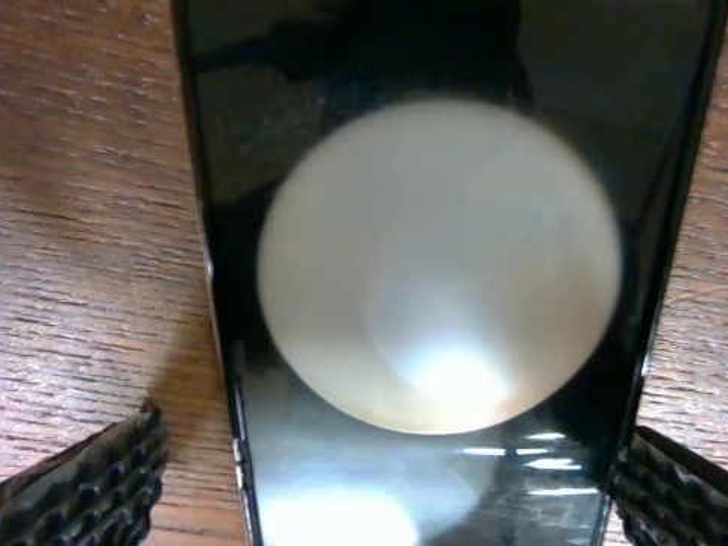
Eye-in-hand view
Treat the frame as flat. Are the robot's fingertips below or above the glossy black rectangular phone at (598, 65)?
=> In the frame, the robot's fingertips are below the glossy black rectangular phone at (598, 65).
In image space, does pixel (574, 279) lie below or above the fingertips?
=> In the picture, pixel (574, 279) is above the fingertips.
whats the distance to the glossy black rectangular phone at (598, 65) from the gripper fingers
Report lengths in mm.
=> 75 mm, roughly.
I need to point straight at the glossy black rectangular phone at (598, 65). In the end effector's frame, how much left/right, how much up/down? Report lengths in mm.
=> The gripper should go 30 mm right and 68 mm up.
